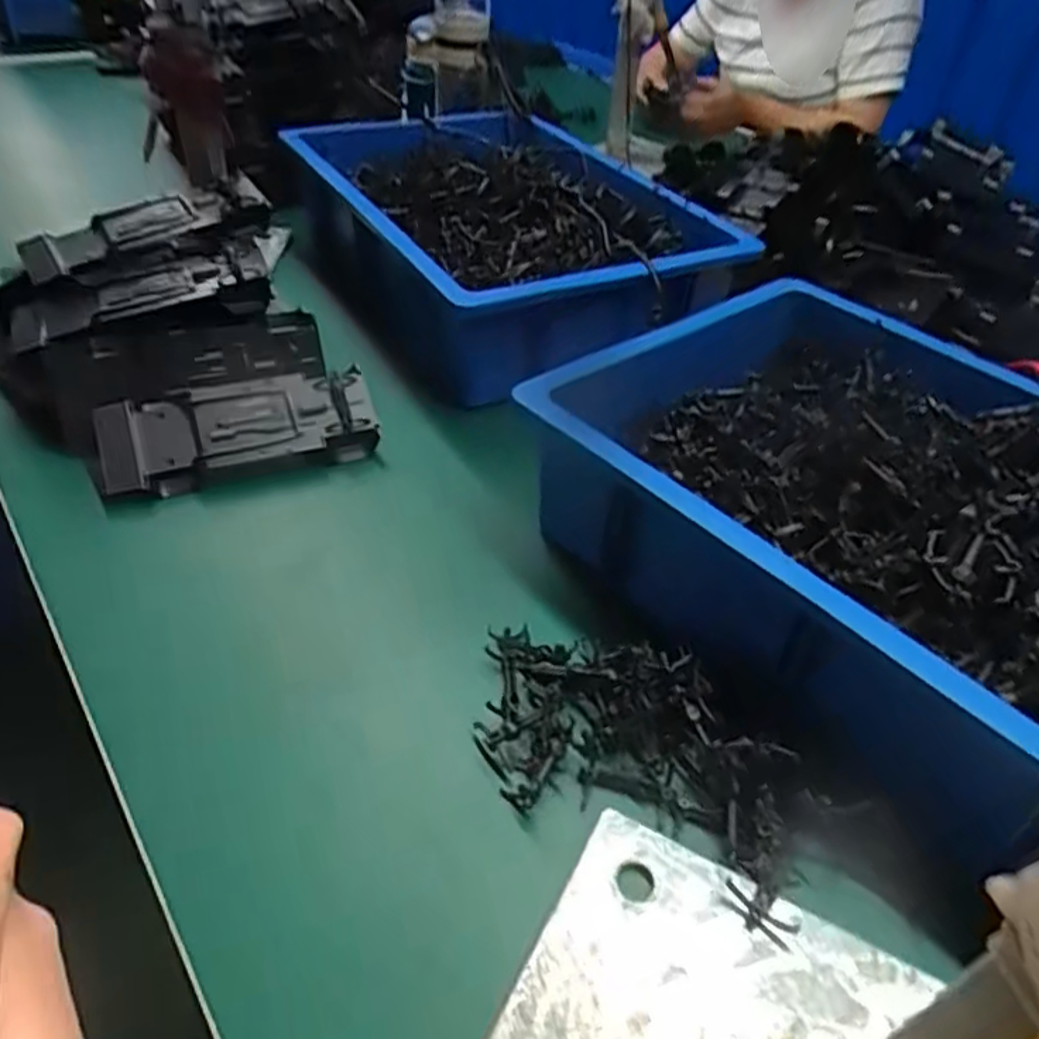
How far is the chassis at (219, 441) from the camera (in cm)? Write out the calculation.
Edge pixels: (91, 465), (374, 409)
True size ≈ 21.8 cm
Size in pixels = sqrt((374 - 91)^2 + (465 - 409)^2) = 288 px
Focal length ≈ 790 px
Depth = focal length * true size / size in pixels = 790 * 21.8 / 288 = 59.8 cm
